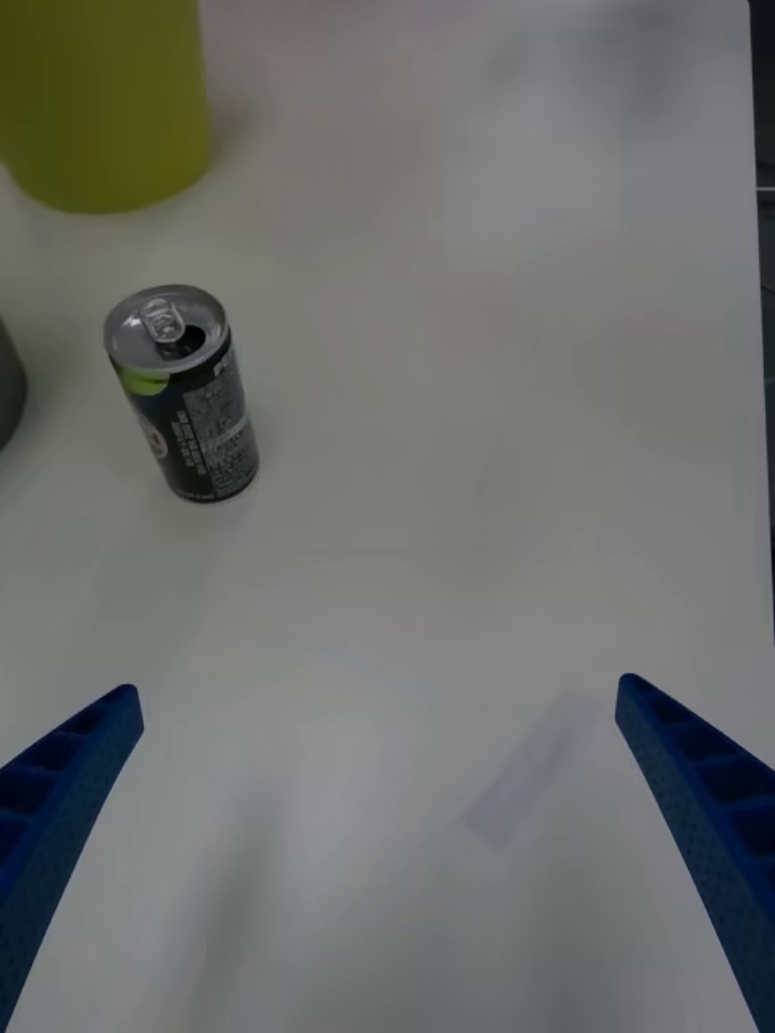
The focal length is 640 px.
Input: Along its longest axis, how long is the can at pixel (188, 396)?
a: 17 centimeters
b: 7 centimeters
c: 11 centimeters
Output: c
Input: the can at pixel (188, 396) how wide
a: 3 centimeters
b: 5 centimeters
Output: b
